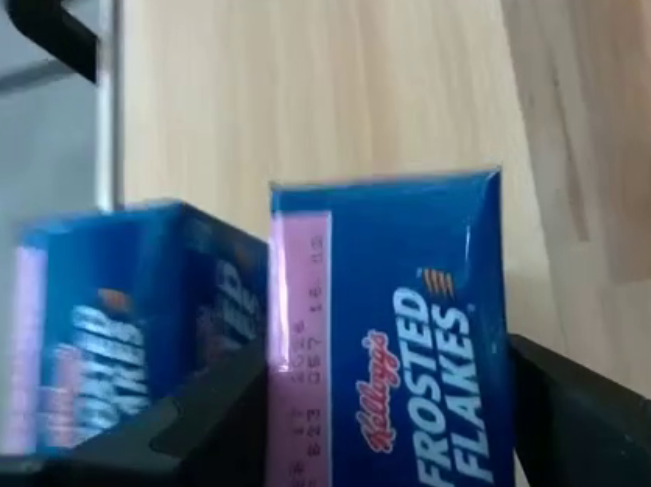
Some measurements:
The separation between the fingertips and the blue cereal box at pixel 390,377 measures 3 centimeters.
